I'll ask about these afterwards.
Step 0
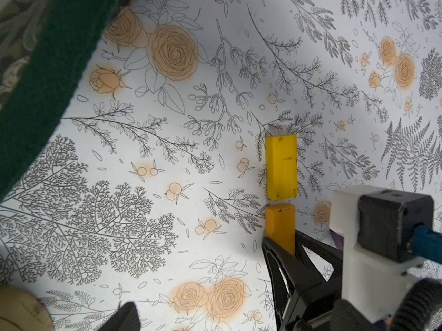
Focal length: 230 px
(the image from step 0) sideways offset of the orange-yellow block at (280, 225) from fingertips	48 mm right
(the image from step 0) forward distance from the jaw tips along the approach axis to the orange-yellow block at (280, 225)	126 mm
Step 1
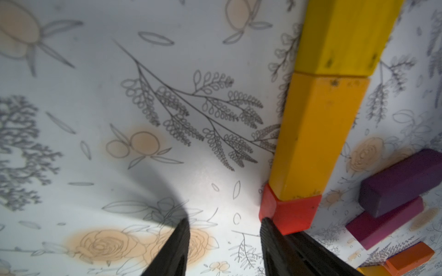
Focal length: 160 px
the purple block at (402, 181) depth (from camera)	111 mm
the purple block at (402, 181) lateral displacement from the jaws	128 mm right
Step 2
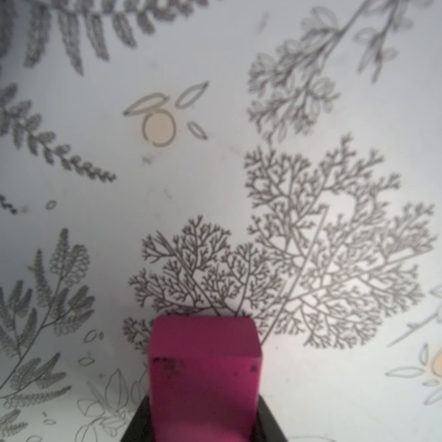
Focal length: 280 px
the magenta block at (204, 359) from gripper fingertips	33 mm
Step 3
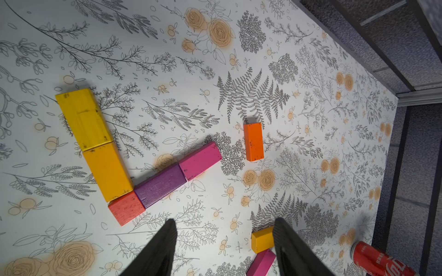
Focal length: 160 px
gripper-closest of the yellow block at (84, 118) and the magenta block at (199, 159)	The magenta block
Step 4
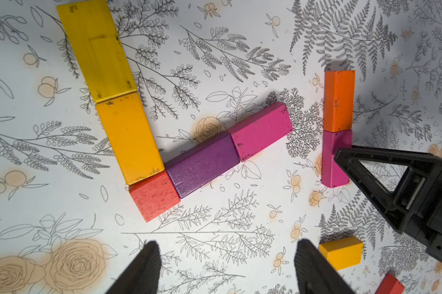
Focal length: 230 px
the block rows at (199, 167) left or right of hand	Left
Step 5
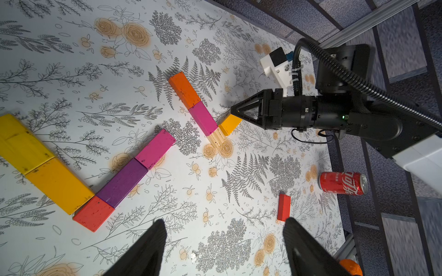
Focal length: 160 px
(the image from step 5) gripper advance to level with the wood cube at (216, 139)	214 mm
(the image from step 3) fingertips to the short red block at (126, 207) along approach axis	70 mm
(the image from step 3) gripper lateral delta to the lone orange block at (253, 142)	52 mm right
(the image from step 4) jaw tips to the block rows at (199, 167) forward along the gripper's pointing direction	90 mm
